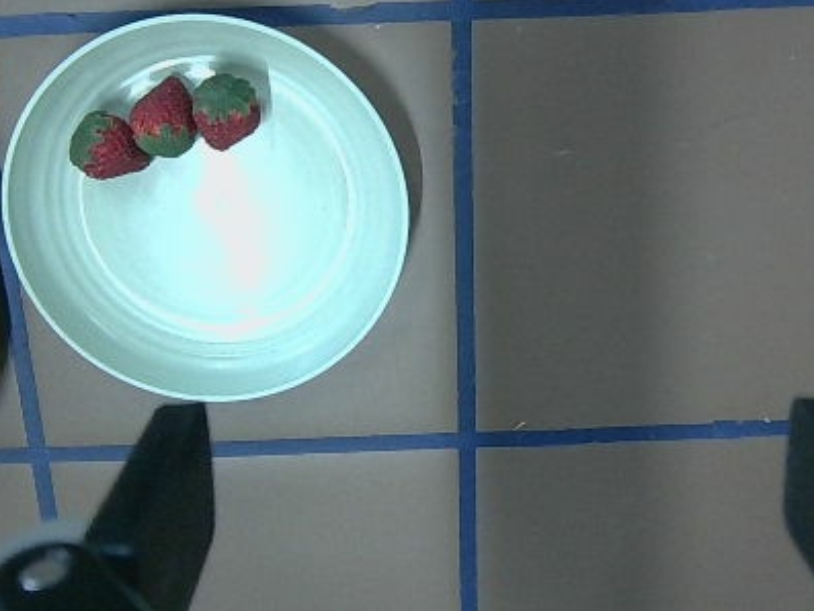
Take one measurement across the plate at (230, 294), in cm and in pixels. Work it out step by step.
Physical span ≈ 19.8 cm
Edge pixels: (3, 208), (409, 208)
Span in the image = 409 − 3 = 406 px
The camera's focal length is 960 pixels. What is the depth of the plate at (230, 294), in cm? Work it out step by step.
Depth = focal length × physical span ÷ span in the image = 960 × 19.8 ÷ 406 = 46.8 cm
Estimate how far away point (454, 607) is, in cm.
56.8
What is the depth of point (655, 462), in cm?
54.0
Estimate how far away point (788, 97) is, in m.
0.478
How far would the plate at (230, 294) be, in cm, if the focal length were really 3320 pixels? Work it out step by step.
Depth = focal length × physical span ÷ span in the image = 3320 × 19.8 ÷ 406 = 161.9 cm
